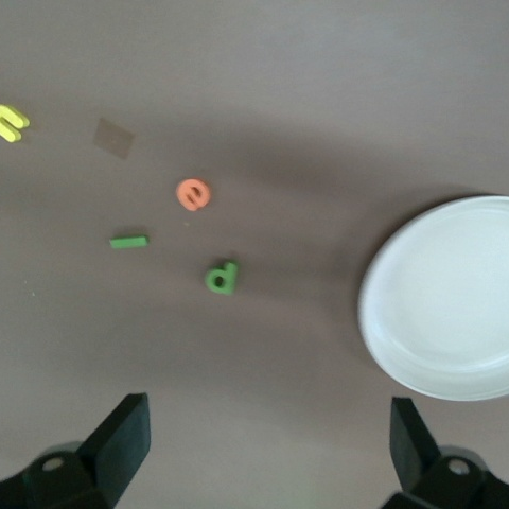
Question: Which side would I find the green bar on relative to my fingers, left or right? Reply in plain English.
Answer: Aligning the TCP with the green bar requires a shift to the left.

Question: Where is the green bar vertically relative to where my hand is pointing, in the wrist camera image? Report lengths in meters. Reply in plain English.
Answer: In the wrist camera image, the vertical offset of the green bar from the gripper's pointing line is 0.05 m up.

